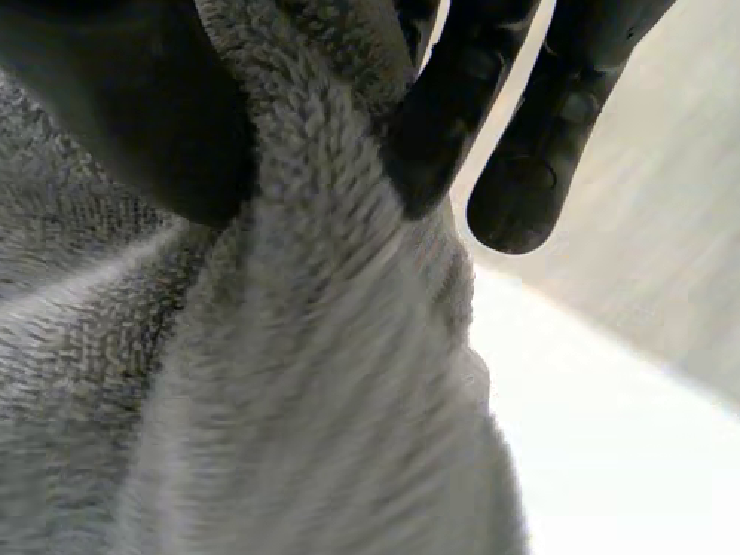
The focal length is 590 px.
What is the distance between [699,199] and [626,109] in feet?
0.396

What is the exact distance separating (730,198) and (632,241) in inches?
3.85

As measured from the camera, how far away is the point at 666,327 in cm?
62.7

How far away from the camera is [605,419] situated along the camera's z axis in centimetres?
56.3

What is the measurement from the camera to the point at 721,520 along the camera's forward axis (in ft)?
1.548

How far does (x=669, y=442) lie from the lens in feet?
1.841

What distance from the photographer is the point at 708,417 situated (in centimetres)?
60.8

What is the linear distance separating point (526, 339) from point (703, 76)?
1.054ft

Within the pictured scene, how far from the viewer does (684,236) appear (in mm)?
609

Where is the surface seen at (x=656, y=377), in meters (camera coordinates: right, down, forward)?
(0.298, 0.104, 0.638)

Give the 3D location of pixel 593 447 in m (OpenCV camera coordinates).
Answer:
(0.186, 0.142, 0.510)

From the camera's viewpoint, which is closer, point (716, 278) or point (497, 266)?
point (716, 278)

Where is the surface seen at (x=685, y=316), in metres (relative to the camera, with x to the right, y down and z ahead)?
(0.317, 0.039, 0.614)

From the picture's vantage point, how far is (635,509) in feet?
1.475

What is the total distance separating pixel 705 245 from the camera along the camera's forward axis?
59.8 centimetres

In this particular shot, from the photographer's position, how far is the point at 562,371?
2.073 ft

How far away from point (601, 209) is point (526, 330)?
0.161m

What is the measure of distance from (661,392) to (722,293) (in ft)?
0.392
